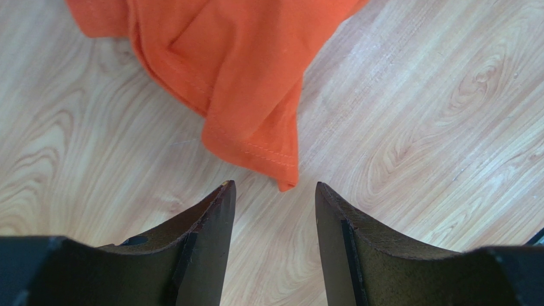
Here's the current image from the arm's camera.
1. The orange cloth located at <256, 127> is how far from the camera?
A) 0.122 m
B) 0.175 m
B
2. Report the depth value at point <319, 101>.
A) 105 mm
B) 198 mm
B
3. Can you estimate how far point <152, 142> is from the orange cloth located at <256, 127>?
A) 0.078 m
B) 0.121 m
A
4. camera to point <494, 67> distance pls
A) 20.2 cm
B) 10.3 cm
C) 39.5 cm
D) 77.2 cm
A
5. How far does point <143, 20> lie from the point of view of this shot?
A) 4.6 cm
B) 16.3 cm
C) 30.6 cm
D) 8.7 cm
B
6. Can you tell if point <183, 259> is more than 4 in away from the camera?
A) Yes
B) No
B
